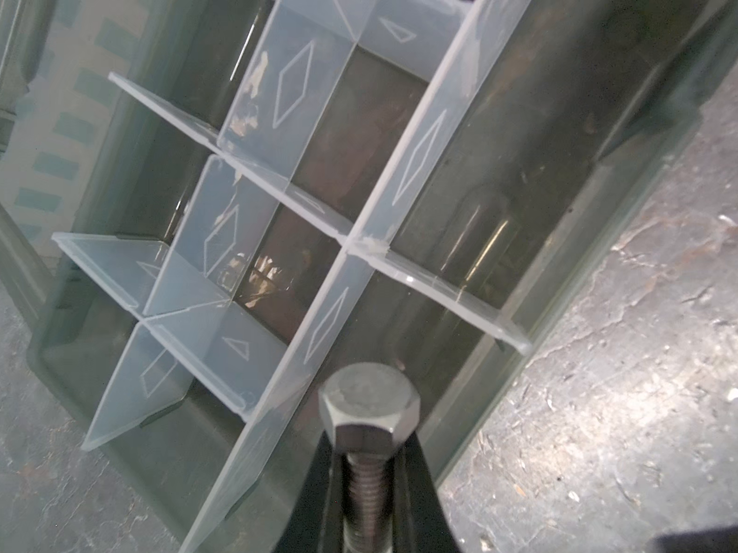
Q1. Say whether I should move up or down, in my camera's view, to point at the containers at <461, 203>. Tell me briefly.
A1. I'd say up.

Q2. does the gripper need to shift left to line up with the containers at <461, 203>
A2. No.

